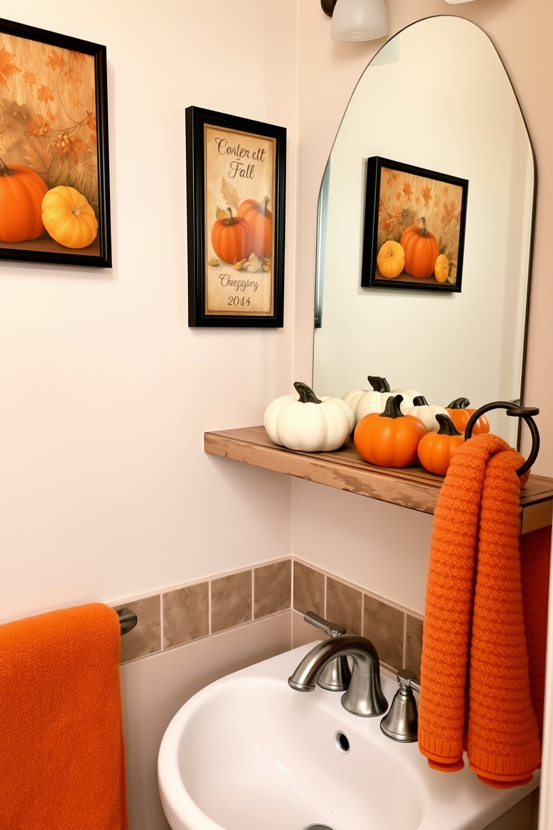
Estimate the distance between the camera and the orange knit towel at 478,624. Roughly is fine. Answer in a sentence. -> The distance between the lens and the orange knit towel at 478,624 is 95 cm.
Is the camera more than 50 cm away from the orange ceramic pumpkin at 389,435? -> Yes
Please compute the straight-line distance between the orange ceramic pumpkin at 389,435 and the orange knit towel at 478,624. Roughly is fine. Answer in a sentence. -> In the real scene, the orange ceramic pumpkin at 389,435 and the orange knit towel at 478,624 are separated by 25 cm, point to point.
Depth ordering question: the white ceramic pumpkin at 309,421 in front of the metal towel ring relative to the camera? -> No
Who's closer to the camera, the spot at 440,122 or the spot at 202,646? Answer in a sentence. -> Of the two, the spot at 440,122 and the spot at 202,646, the one nearest the camera is the spot at 440,122.
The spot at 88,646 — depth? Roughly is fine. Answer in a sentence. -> Seen from the camera, the spot at 88,646 lies at a depth of 118 cm.
